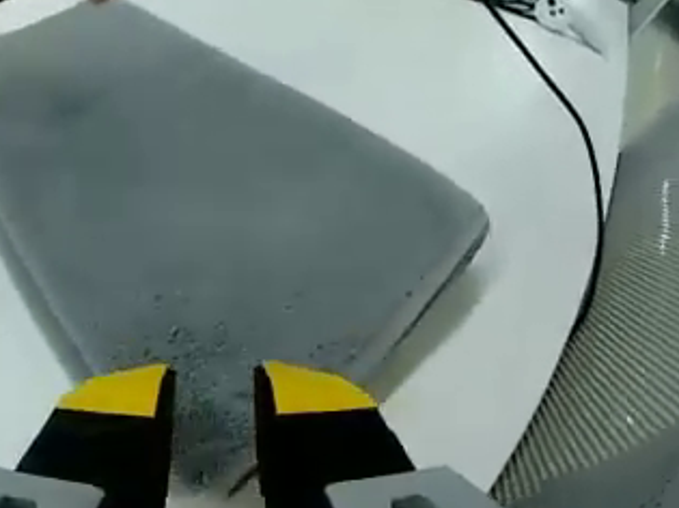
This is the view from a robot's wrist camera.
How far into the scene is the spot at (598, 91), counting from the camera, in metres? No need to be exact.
0.47 m, roughly.
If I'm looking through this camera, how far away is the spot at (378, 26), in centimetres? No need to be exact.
Close to 44 cm.
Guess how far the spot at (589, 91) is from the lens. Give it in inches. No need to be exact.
Approximately 18 in.
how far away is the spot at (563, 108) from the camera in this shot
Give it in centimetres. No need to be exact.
Roughly 40 cm from the viewpoint.
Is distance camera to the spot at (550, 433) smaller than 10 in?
Yes.
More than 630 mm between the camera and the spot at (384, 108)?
No.
